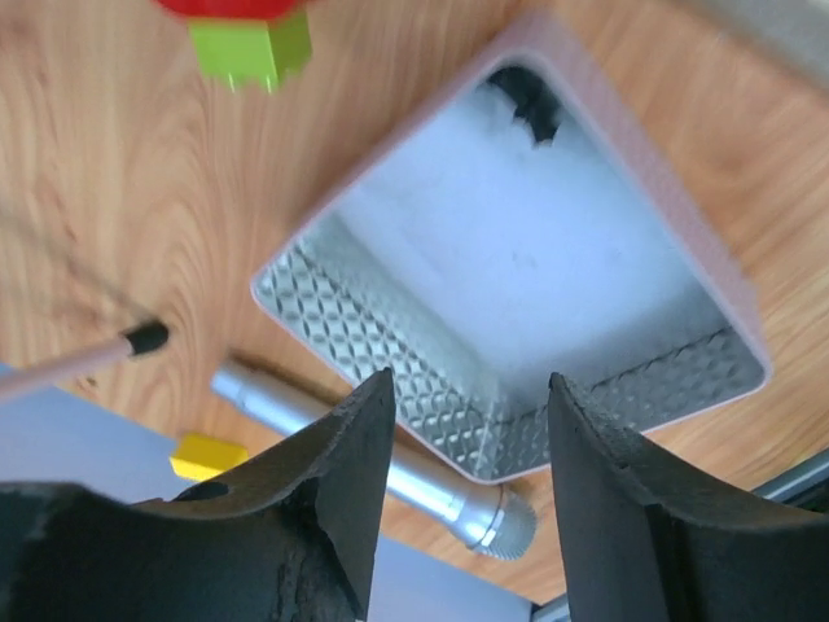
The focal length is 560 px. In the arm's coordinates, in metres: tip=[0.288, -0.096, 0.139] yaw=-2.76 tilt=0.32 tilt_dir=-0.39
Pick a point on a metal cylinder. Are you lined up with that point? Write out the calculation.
Metal cylinder: pixel (483, 512)
Going straight down, the gripper lands at: (537, 184)
Offset right in the image ≈ -0.012 m
Offset up in the image ≈ -0.221 m
Image right, in the arm's axes = (cos(yaw), sin(yaw)) = (cos(-2.76), sin(-2.76)) = (-0.928, -0.372)
Image up, in the arm's axes = (-sin(yaw), cos(yaw)) = (0.372, -0.928)
Move = offset right × image right + offset up × image up = -0.012 × (-0.928, -0.372) + (-0.221) × (0.372, -0.928) = (-0.071, 0.210) m
Target = tip + move = (0.288, -0.096) + (-0.071, 0.210) = (0.217, 0.114) m
Length of the move = √((-0.071)² + 0.210²) = 0.222 m
Lined up (within 0.02 m)? 0.222 ≥ 0.02, so no
